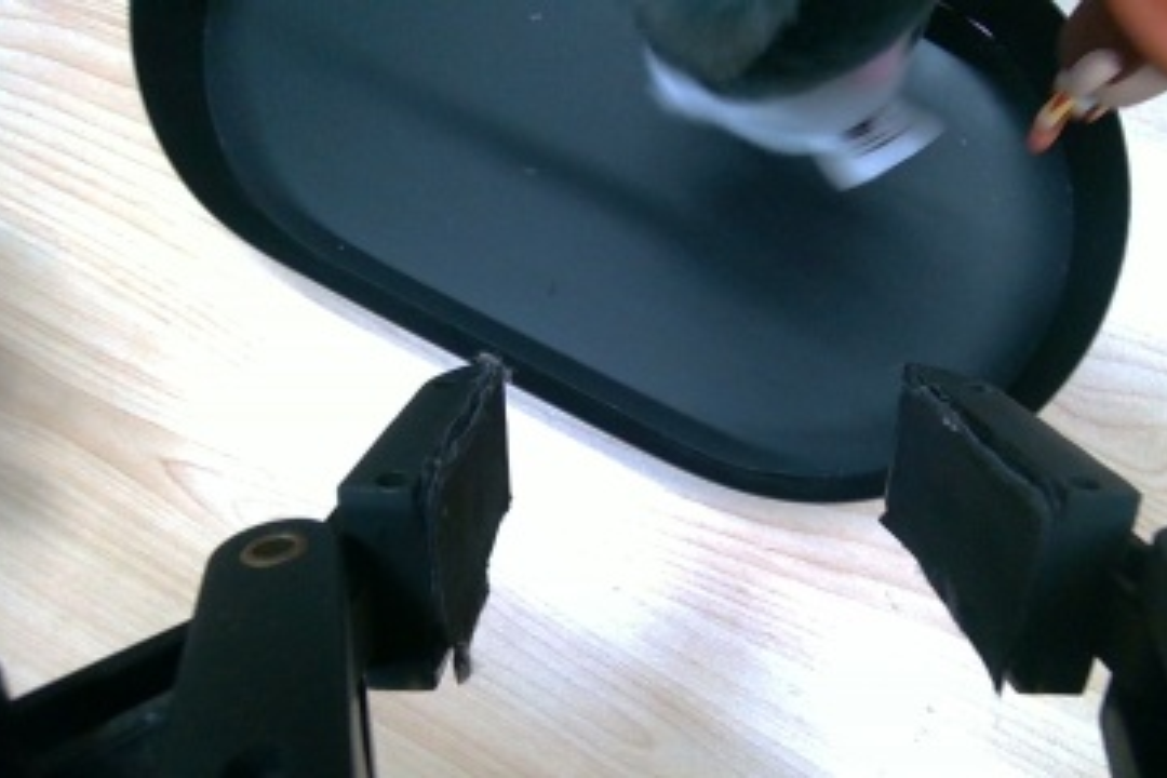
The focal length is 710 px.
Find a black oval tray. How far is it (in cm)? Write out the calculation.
Location: (277, 241)
Edges: (264, 251), (1123, 251)
Apparent size = 1123 − 264 = 859 px
True size ≈ 25.4 cm
Distance = focal length × true size / apparent size = 710 × 25.4 / 859 = 21.0 cm
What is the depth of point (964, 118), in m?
0.204
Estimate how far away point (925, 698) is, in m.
0.218
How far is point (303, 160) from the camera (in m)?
0.237
